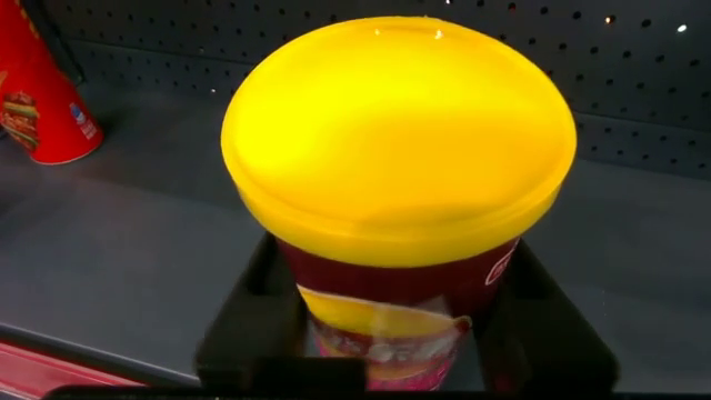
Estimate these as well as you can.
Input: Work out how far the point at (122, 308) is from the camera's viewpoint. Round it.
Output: approximately 25 centimeters
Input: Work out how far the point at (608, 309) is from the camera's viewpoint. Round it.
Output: approximately 26 centimeters
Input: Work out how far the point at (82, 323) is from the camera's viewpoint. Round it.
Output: approximately 24 centimeters
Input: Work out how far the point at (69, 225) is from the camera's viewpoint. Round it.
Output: approximately 29 centimeters
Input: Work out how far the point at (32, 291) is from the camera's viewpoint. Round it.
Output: approximately 25 centimeters
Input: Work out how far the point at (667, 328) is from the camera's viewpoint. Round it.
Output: approximately 25 centimeters
